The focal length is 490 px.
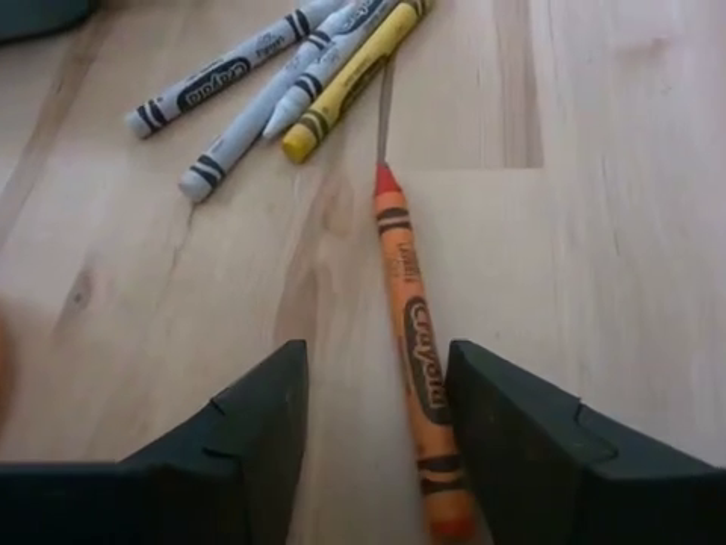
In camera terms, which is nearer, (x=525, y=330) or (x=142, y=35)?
(x=525, y=330)

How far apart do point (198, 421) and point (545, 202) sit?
101 millimetres

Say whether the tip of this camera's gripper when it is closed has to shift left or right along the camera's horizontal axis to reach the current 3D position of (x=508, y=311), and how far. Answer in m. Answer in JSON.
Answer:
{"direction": "right", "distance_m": 0.030}

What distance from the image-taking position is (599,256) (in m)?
0.12

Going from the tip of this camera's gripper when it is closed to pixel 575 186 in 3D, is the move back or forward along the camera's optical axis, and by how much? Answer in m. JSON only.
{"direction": "forward", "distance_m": 0.020}

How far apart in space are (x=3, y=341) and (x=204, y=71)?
0.10 metres

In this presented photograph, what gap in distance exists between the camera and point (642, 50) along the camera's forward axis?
0.488ft

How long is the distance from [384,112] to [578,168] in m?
0.06

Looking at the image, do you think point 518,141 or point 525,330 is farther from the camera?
point 518,141

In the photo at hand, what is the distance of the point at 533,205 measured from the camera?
129 millimetres

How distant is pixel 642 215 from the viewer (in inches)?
4.85

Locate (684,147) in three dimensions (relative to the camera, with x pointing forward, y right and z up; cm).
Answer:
(13.1, 8.3, 3.2)

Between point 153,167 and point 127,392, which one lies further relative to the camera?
point 153,167

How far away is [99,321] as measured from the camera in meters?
0.13

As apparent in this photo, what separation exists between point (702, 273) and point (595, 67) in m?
0.07

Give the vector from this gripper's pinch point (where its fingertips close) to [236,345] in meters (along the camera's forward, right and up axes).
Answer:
(0.011, -0.036, 0.002)

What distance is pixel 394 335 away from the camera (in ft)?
0.38

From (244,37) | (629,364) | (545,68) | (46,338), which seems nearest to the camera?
(629,364)

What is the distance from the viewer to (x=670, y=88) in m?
0.14

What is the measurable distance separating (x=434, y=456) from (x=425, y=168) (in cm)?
7.8

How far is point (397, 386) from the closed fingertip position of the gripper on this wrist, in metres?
0.007

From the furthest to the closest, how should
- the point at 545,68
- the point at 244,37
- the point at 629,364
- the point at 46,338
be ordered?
1. the point at 244,37
2. the point at 545,68
3. the point at 46,338
4. the point at 629,364

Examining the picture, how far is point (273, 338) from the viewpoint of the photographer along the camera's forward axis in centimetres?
12.1

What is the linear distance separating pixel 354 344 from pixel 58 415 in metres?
0.08

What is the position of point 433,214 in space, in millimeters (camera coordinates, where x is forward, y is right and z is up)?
(132, 18, 15)

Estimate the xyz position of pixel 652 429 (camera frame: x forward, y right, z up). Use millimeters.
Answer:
(100, 58, -31)

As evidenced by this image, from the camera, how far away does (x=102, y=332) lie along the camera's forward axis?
0.420 feet
